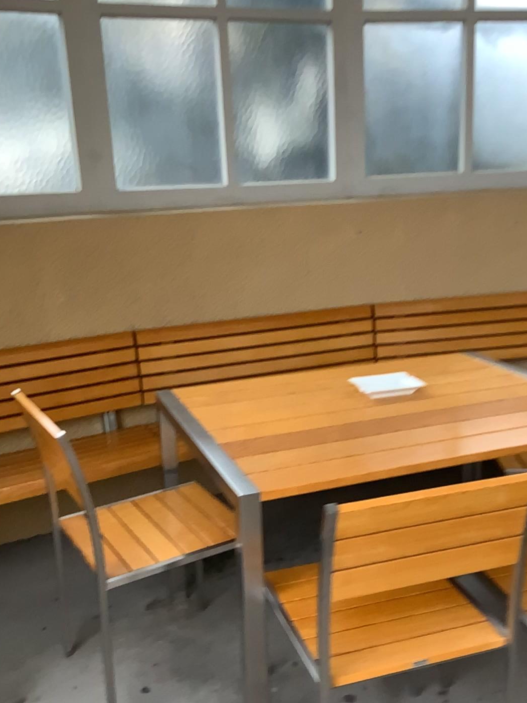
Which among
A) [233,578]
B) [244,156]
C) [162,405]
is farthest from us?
[244,156]

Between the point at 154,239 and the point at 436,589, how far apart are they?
1913 mm

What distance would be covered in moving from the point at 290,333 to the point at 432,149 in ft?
3.65

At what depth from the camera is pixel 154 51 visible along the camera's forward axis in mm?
3267

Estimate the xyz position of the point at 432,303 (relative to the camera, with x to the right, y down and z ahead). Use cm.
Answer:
(77, -22, 362)

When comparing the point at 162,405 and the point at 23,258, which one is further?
the point at 23,258

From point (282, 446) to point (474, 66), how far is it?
245 centimetres

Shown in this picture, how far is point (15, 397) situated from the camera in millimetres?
2126

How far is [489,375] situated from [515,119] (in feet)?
5.63

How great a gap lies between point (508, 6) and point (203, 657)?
3029mm

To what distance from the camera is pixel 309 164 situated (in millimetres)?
3607

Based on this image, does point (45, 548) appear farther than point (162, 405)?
Yes

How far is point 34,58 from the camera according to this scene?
307 centimetres

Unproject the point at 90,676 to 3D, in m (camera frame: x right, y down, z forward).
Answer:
(-0.50, 0.93, 2.27)

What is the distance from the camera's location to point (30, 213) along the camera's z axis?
3.02 metres

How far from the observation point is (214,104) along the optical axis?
3395mm

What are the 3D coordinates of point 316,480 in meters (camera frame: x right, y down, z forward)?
(0.12, 0.29, 1.77)

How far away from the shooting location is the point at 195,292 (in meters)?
3.34

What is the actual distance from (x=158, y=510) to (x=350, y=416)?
642 mm

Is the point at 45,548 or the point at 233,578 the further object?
the point at 45,548

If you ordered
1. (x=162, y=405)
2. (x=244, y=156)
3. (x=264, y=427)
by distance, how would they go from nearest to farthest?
(x=264, y=427), (x=162, y=405), (x=244, y=156)

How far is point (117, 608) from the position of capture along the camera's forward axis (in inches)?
102

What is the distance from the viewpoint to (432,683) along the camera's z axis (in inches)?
86.0
